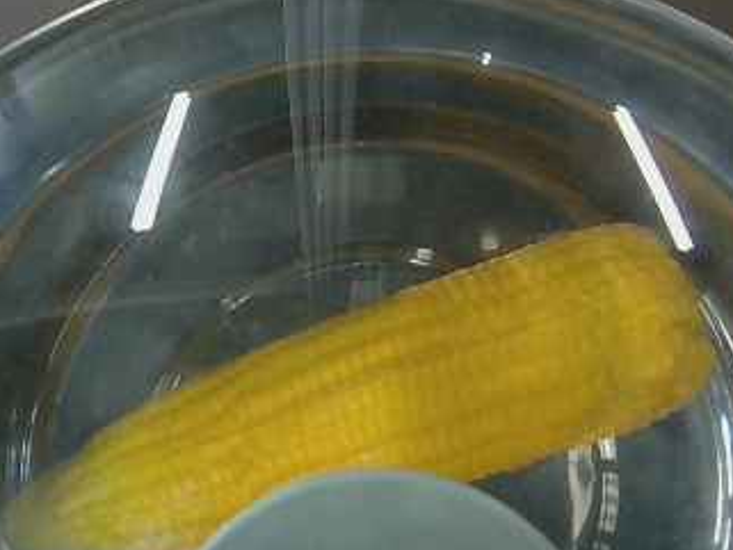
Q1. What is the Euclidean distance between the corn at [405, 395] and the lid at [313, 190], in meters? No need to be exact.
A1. Approximately 0.06 m.

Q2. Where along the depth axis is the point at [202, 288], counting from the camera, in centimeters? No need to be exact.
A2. Roughly 28 cm.

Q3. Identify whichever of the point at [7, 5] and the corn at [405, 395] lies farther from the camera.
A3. The point at [7, 5] is farther.

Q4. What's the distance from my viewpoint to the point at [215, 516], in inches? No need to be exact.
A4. Around 10 in.

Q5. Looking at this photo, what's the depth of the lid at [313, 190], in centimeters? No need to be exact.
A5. The lid at [313, 190] sits about 26 cm away.

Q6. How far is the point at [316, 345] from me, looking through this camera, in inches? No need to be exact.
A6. About 10 in from the camera.

